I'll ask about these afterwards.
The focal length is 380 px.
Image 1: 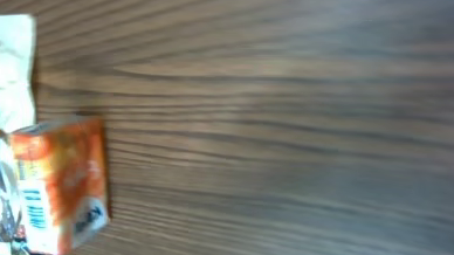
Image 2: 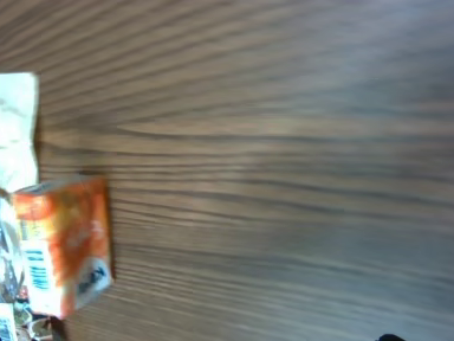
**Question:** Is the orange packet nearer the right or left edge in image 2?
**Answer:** left

